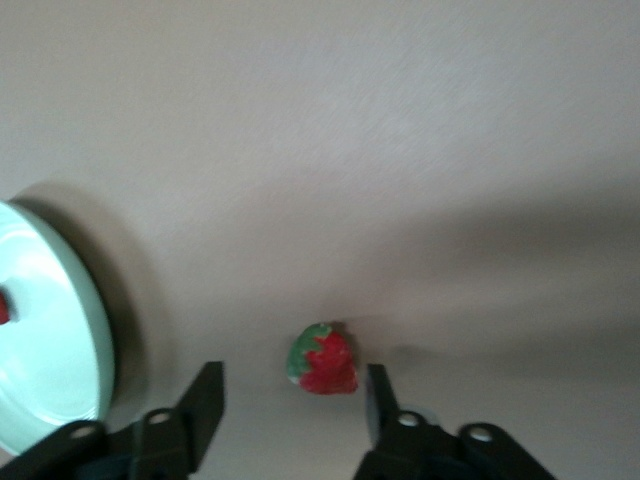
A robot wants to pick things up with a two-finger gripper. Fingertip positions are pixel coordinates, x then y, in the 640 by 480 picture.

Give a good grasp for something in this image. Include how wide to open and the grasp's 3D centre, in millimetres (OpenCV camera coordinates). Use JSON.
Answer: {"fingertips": [[288, 316], [376, 403]], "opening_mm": 58, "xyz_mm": [4, 56, 185]}

